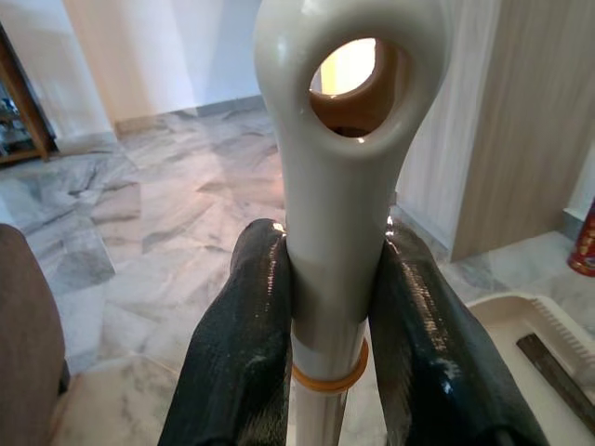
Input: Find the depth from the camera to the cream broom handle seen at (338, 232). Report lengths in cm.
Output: about 6.9 cm
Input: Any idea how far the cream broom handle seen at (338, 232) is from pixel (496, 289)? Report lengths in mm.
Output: about 1165 mm
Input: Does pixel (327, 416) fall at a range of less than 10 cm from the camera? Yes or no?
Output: no
